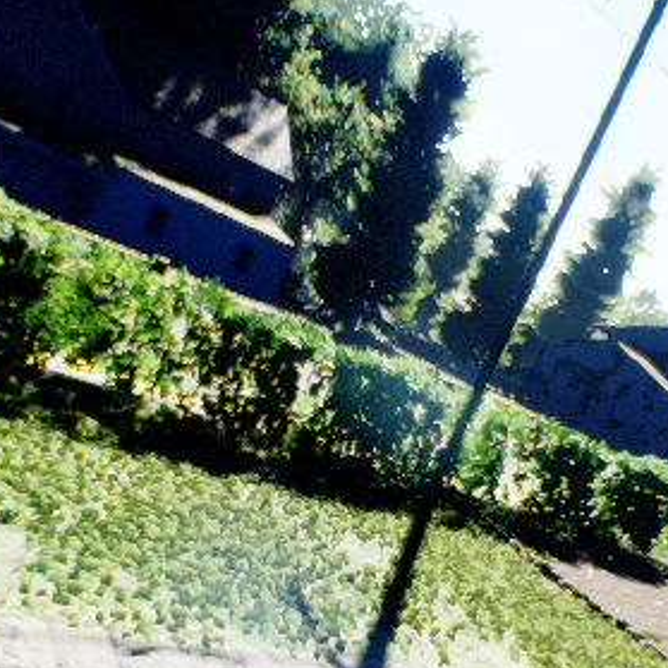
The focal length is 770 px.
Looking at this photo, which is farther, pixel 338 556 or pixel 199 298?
pixel 199 298

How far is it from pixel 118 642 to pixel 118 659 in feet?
0.61

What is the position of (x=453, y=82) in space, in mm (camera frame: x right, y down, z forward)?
(5829, -11570, 39945)

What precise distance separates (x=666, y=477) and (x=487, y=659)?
9.61 meters

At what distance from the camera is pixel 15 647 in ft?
13.2

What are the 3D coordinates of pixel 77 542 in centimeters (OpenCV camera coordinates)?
(-187, 154, 545)

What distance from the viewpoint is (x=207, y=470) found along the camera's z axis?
8747 millimetres

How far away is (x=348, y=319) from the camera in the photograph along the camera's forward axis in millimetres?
42101

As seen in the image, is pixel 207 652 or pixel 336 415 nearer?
pixel 207 652

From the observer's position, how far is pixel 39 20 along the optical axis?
41.4m

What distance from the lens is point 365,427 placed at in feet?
35.8

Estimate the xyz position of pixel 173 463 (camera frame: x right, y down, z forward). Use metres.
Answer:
(-1.77, 1.47, 8.42)

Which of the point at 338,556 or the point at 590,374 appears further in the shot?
the point at 590,374

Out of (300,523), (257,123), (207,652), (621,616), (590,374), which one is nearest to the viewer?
(207,652)

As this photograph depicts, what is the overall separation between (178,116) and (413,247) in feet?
50.7

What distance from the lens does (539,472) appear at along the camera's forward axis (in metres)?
13.1

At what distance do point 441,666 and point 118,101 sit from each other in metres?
42.1

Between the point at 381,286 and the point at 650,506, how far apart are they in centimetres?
2535

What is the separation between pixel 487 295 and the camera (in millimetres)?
57665

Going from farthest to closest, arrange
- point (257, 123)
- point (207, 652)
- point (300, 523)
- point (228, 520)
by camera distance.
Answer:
point (257, 123) → point (300, 523) → point (228, 520) → point (207, 652)

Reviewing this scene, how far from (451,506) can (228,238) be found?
32.4 meters

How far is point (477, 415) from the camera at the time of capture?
1320 cm

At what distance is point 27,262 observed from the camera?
8605 mm
